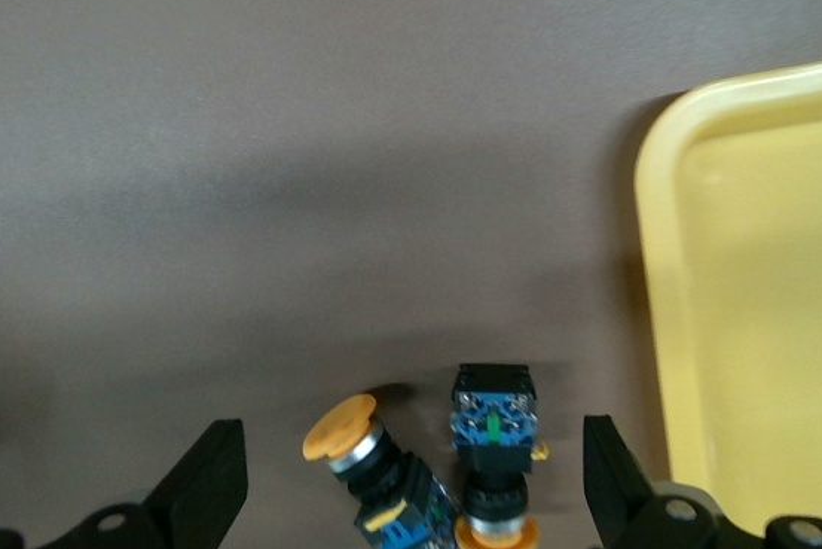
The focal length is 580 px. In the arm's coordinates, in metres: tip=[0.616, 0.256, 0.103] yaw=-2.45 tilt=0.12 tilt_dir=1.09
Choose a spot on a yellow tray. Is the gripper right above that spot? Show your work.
Yellow tray: at (781, 179)
Going straight down, the gripper lands at: (451, 312)
Error right in the image ~ 0.140 m
Error up in the image ~ 0.061 m
Image right, in the arm's axes = (cos(yaw), sin(yaw)) = (cos(-2.45), sin(-2.45)) = (-0.770, -0.638)
Image up, in the arm's axes = (-sin(yaw), cos(yaw)) = (0.638, -0.770)
Move = error right * image right + error up * image up = 0.140 * (-0.770, -0.638) + 0.061 * (0.638, -0.770) = (-0.069, -0.136) m
New position = tip + move = (0.616, 0.256) + (-0.069, -0.136) = (0.547, 0.120) m
Distance to move = sqrt((-0.069)**2 + (-0.136)**2) = 0.153 m
Lined up (within 0.02 m)? 0.153 >= 0.02, so no
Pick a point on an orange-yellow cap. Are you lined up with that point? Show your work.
Orange-yellow cap: at (345, 424)
Going straight down, the gripper lands at: (451, 312)
Error right in the image ~ -0.044 m
Error up in the image ~ -0.044 m
Image right, in the arm's axes = (cos(yaw), sin(yaw)) = (cos(-2.45), sin(-2.45)) = (-0.770, -0.638)
Image up, in the arm's axes = (-sin(yaw), cos(yaw)) = (0.638, -0.770)
Move = error right * image right + error up * image up = -0.044 * (-0.770, -0.638) + (-0.044) * (0.638, -0.770) = (0.006, 0.062) m
New position = tip + move = (0.616, 0.256) + (0.006, 0.062) = (0.622, 0.318) m
Distance to move = sqrt(0.006**2 + 0.062**2) = 0.062 m
Lined up (within 0.02 m)? 0.062 >= 0.02, so no
